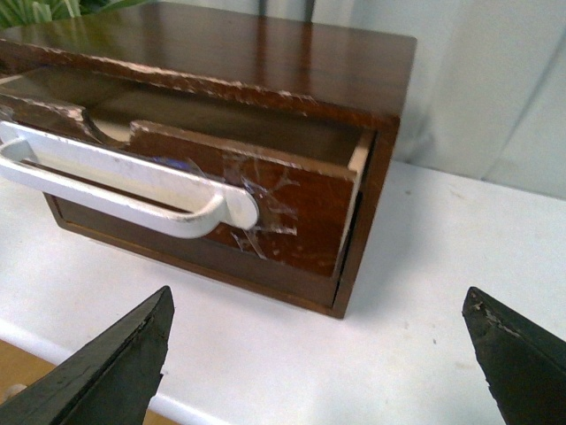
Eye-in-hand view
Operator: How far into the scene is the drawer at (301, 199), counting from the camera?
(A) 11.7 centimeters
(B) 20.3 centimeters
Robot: B
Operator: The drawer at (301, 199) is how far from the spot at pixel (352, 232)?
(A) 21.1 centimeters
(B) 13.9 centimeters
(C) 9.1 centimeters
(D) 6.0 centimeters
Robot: C
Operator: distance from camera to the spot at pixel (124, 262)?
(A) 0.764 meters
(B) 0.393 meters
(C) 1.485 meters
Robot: B
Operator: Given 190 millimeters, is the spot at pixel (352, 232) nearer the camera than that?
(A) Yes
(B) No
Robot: B
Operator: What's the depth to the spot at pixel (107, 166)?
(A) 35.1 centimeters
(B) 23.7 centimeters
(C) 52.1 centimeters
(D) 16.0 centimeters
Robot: B
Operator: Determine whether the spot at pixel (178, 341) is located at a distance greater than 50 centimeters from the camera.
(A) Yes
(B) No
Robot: B
